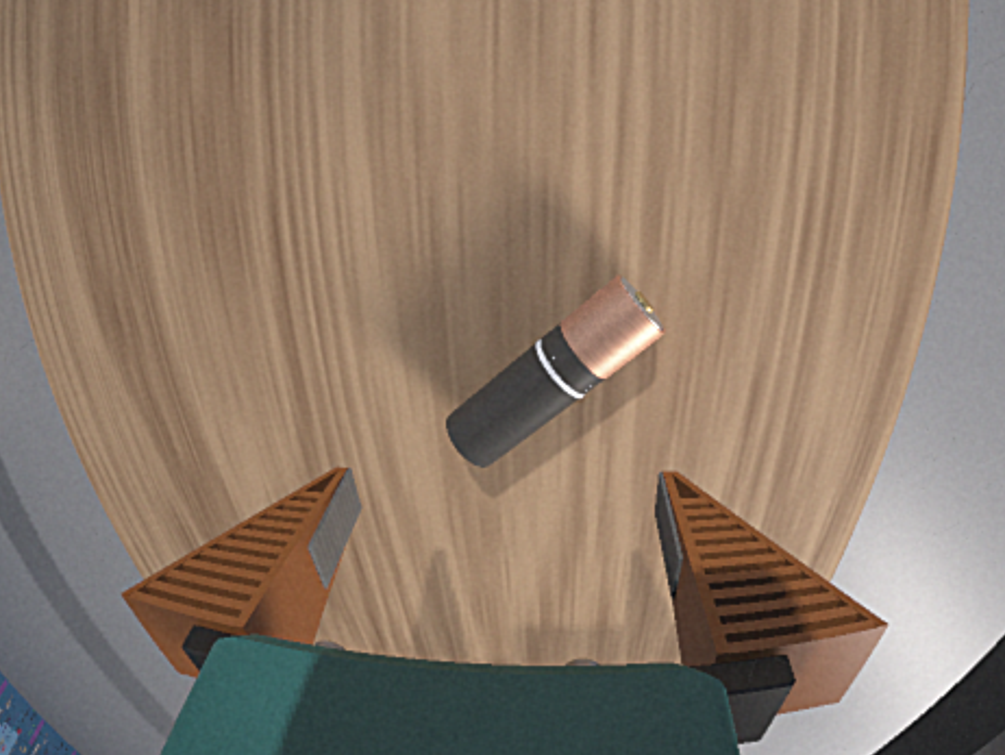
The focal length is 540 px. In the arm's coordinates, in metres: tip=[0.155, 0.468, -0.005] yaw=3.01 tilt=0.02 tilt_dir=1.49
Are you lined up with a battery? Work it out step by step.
Battery: pixel (555, 373)
Spot straight below the gripper: (513, 414)
Error right in the image: about 0.012 m
Error up in the image: about 0.013 m
Image right, in the arm's axes = (cos(yaw), sin(yaw)) = (cos(3.01), sin(3.01)) = (-0.991, 0.131)
Image up, in the arm's axes = (-sin(yaw), cos(yaw)) = (-0.131, -0.991)
Move = error right * image right + error up * image up = 0.012 * (-0.991, 0.131) + 0.013 * (-0.131, -0.991) = (-0.014, -0.011) m
Goal = tip + move = (0.155, 0.468) + (-0.014, -0.011) = (0.141, 0.457) m
Length of the move = sqrt((-0.014)^2 + (-0.011)^2) = 0.018 m
Lined up (within 0.02 m)? 0.018 < 0.02, so yes
